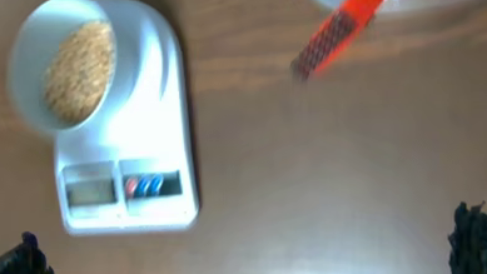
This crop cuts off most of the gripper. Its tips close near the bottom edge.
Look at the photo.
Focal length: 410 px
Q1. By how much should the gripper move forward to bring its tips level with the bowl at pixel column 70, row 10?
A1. 292 mm in the pointing direction.

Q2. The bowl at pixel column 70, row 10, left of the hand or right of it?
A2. Left, that's it.

